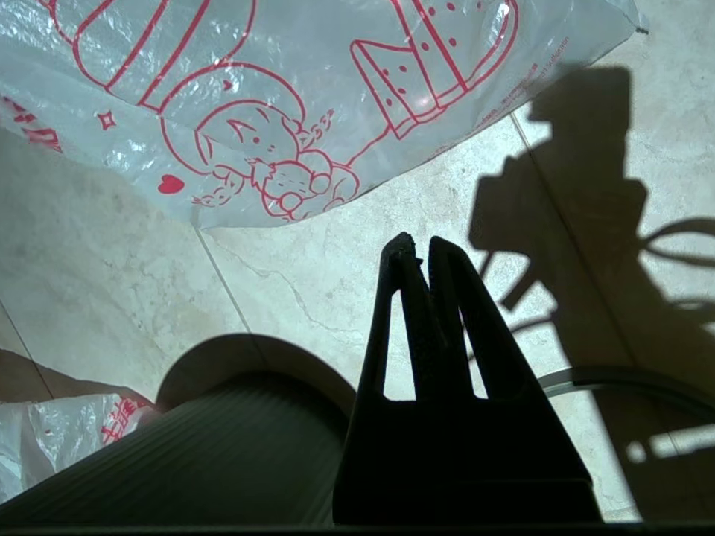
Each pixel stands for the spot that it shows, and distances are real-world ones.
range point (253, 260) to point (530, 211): 0.25 m
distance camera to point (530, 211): 0.35 m
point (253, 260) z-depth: 0.45 m
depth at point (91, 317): 0.53 m
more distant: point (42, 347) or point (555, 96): Point (42, 347)
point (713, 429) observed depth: 0.33 m
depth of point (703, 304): 0.32 m
